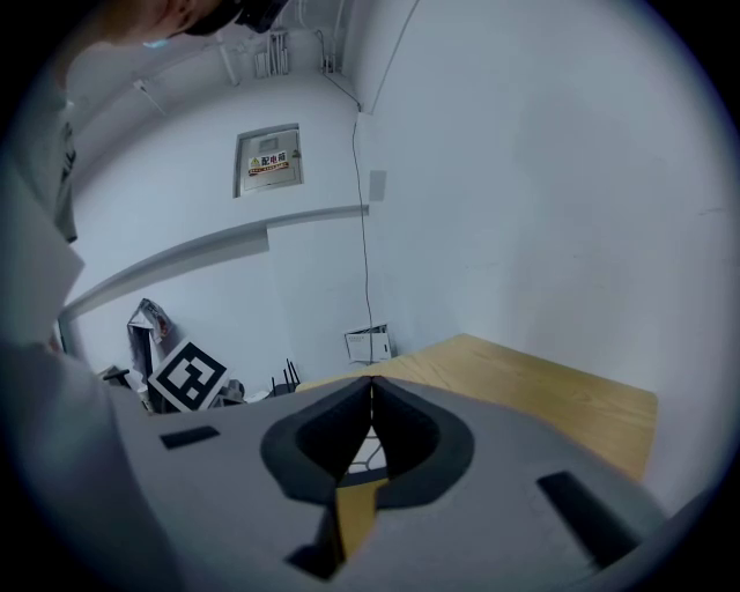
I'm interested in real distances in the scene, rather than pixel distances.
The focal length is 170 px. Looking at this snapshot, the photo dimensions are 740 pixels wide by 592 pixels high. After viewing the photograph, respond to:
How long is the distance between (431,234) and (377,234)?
497 millimetres

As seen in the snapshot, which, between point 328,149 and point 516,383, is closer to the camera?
point 516,383

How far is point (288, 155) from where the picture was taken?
0.922m

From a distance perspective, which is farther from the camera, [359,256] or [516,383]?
[359,256]

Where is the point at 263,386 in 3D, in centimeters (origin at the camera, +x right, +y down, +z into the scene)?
(-76.8, 67.0, 103.3)

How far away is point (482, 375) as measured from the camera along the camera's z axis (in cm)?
34.8

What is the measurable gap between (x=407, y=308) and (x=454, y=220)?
0.595 meters

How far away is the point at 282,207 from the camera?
89.9cm

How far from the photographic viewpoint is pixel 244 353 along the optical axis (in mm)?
1004

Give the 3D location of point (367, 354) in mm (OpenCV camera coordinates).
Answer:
(-27, 387, 1051)

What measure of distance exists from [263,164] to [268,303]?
0.928m

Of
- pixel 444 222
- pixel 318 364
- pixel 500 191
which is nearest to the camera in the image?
pixel 500 191

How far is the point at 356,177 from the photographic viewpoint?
0.984 meters

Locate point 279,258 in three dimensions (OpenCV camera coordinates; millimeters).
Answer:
(-549, -202, 960)

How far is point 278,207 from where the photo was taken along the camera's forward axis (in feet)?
2.929

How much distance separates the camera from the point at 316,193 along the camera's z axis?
3.079 ft

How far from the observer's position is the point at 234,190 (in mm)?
837

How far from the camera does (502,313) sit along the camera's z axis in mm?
432

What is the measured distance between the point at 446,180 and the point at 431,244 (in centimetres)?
25.2

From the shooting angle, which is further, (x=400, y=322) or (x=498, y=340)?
(x=400, y=322)

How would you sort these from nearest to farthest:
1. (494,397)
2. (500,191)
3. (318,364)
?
(494,397), (500,191), (318,364)

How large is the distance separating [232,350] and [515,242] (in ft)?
5.078

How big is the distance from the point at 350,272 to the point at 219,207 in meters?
0.943
